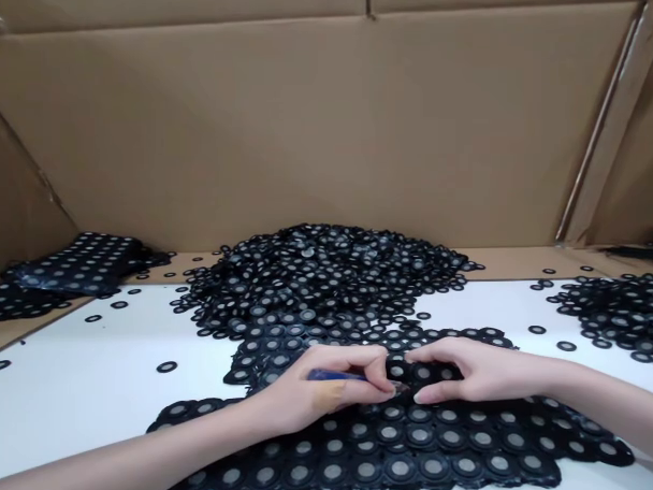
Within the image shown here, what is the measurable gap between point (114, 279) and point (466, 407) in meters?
0.587

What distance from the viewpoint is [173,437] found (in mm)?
198

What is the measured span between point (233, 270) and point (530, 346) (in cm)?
41.5

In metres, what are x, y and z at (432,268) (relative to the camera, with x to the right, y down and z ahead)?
(0.168, 0.048, 0.513)

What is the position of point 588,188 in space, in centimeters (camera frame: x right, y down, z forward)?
(45.2, -13.1, 56.0)

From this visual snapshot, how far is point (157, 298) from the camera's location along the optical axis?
53.6 centimetres

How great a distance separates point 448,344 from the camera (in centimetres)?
24.4

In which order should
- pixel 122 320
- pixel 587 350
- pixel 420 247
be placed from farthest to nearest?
pixel 420 247 → pixel 122 320 → pixel 587 350

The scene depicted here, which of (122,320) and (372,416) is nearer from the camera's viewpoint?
(372,416)

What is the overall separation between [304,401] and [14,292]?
57.3 cm

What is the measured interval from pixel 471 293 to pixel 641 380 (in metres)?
0.234

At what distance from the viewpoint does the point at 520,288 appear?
0.455 metres

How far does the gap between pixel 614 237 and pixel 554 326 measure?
1.249 ft

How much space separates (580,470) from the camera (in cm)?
17.0

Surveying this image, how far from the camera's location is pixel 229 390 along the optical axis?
0.296 m

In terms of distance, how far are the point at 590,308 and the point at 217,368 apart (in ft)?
1.451

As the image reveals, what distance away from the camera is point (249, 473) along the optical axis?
20.0 cm

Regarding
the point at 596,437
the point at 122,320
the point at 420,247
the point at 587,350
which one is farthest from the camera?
the point at 420,247

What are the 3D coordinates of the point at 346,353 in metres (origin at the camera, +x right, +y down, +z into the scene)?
(0.014, 0.101, 0.224)

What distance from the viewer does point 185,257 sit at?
0.717 meters

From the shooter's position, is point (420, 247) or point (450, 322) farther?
point (420, 247)

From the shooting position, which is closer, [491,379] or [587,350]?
[491,379]

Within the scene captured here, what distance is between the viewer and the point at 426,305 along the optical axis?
429 millimetres
